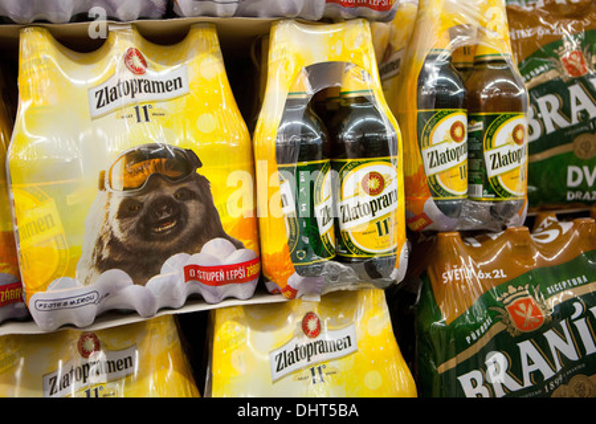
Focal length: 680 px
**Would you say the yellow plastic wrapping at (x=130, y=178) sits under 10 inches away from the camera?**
No

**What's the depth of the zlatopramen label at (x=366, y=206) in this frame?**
The distance from the camera to the zlatopramen label at (x=366, y=206) is 32 inches.

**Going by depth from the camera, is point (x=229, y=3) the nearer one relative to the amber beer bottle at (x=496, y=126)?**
Yes

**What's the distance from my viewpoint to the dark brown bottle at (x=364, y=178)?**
In camera coordinates, the dark brown bottle at (x=364, y=178) has a depth of 31 inches.

